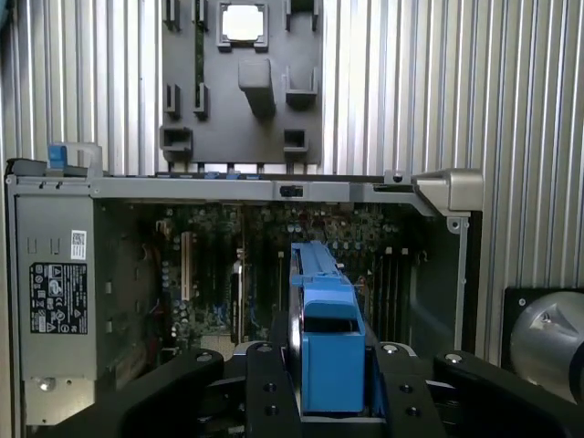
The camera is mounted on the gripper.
Q1. How far is point (x=31, y=44) from me, looking through this camera?
1. 82.7 cm
2. 147.4 cm
3. 46.4 cm
A1. 3

Q2. What is the distance between the camera and point (x=444, y=147)?
1. 89.4 cm
2. 166.3 cm
3. 48.0 cm
4. 309.6 cm
A2. 3

Q3. Can you see whether point (x=381, y=422) or point (x=557, y=177) is farther from the camera?
1. point (x=381, y=422)
2. point (x=557, y=177)
A3. 2

Q4. How far is point (x=411, y=240) from where the picture was taken?
1. 45.5 cm
2. 64.2 cm
A4. 1

Q5. Give me the range from the camera to point (x=279, y=140).
1. 98.9 cm
2. 10.7 cm
3. 47.1 cm
4. 22.5 cm
A5. 3

Q6. What's the as-the-crow-flies distance from point (x=444, y=147) to point (x=279, y=140)?
1. 22.1 cm
2. 10.1 cm
A6. 1

